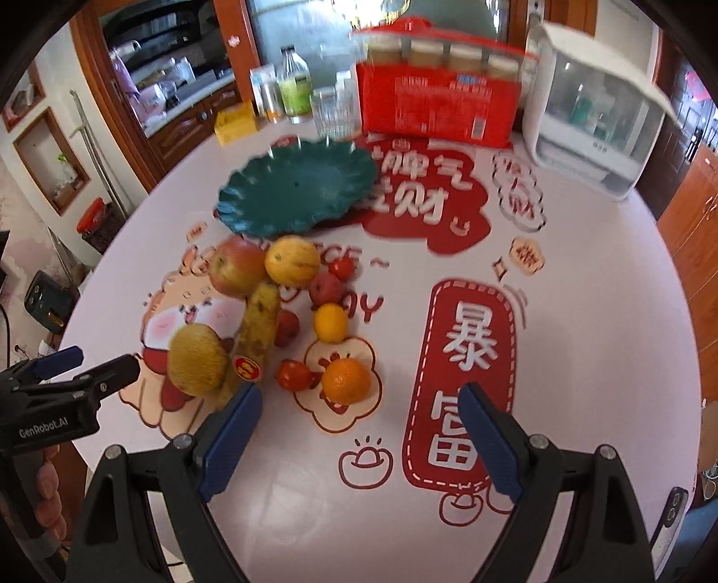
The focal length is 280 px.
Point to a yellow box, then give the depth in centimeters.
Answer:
(236,121), 48.2 centimeters

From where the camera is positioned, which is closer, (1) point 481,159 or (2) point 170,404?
(2) point 170,404

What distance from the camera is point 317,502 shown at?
0.616 ft

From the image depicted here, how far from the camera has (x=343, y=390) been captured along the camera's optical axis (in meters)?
0.205

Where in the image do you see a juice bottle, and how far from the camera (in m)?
(294, 88), 0.442 m

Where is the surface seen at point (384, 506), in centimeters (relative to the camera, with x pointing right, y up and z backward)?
(2.0, -16.3, -18.3)

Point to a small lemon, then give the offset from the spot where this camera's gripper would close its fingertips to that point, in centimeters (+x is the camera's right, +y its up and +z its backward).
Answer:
[331, 322], offset (-2.6, 2.5, -11.0)

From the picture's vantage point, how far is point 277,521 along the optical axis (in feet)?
0.586

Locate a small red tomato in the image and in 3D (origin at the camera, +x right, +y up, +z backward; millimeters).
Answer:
(294, 376), at (-56, -57, -223)

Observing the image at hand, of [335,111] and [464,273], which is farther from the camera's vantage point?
[335,111]

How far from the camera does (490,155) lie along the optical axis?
1.319 feet

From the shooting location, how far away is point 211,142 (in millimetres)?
541

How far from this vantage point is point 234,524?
0.577 feet

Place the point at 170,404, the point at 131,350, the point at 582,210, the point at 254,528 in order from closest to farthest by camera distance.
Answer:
1. the point at 254,528
2. the point at 170,404
3. the point at 131,350
4. the point at 582,210

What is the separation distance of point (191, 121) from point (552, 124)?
5.387 feet

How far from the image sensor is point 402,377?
236 mm

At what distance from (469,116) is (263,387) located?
0.511 m

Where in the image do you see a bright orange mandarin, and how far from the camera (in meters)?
[346,381], 0.205 meters

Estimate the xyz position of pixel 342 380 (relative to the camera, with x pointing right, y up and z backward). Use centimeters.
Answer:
(-1.4, -5.5, -20.5)

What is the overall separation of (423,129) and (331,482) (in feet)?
1.755

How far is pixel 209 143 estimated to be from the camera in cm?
53.9

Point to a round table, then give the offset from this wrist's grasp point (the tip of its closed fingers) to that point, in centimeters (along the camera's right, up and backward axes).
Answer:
(584, 359), offset (24.3, -1.9, -9.3)

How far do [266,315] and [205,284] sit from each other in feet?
0.526
